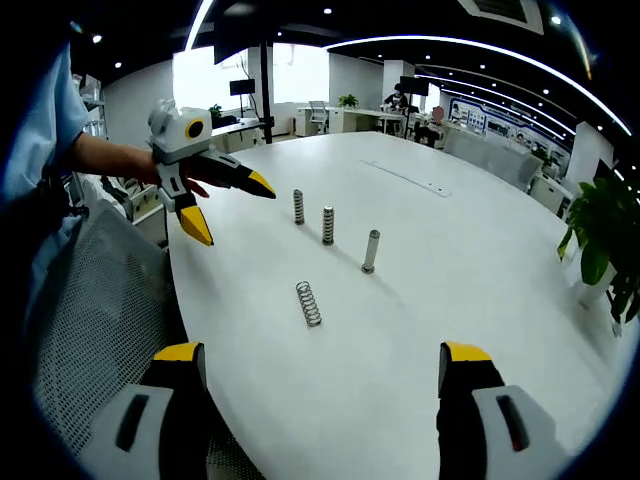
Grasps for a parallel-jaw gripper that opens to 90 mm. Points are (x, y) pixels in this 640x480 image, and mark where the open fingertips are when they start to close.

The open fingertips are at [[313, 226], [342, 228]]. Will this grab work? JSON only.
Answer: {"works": true}

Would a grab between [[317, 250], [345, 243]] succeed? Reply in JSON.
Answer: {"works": false, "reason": "misses"}

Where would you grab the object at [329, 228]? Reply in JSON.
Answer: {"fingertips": [[315, 230], [340, 224]]}

